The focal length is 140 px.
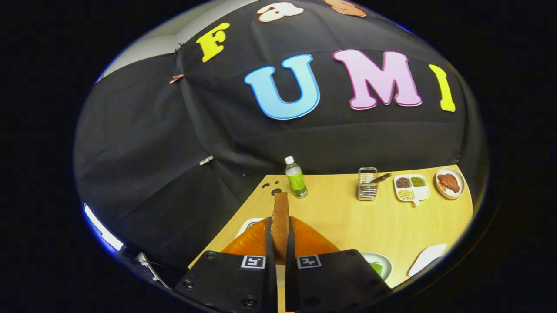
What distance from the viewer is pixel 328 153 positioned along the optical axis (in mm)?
654

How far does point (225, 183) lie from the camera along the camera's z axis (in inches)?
38.36

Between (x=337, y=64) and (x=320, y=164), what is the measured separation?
0.543 metres

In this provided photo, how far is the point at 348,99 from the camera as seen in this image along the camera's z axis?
0.473 metres

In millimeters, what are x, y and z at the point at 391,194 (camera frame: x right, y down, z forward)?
(418, 142, 416)

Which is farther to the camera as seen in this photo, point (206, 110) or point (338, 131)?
point (206, 110)

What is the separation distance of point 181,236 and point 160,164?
0.509 metres

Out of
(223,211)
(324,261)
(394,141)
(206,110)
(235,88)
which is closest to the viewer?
(324,261)

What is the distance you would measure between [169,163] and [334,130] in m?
0.900

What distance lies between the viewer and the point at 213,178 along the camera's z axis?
2.959ft

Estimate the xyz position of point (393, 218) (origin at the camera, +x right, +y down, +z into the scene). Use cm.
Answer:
(36.7, 21.3, 32.6)

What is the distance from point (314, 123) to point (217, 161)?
0.704 metres

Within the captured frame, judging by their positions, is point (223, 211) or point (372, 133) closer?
point (372, 133)

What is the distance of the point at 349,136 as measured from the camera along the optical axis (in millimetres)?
566

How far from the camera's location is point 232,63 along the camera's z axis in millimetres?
523

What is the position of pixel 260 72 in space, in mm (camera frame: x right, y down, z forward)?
(-97, -466, 523)

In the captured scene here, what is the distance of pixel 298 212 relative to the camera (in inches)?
20.26

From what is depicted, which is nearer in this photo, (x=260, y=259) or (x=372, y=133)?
(x=260, y=259)

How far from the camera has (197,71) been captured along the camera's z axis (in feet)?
1.975

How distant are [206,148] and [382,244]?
1.078 m

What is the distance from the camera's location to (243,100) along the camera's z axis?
64.6cm

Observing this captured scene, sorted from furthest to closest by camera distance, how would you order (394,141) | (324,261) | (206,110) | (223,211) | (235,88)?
(223,211), (206,110), (235,88), (394,141), (324,261)

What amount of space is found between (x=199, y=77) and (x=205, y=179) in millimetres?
778
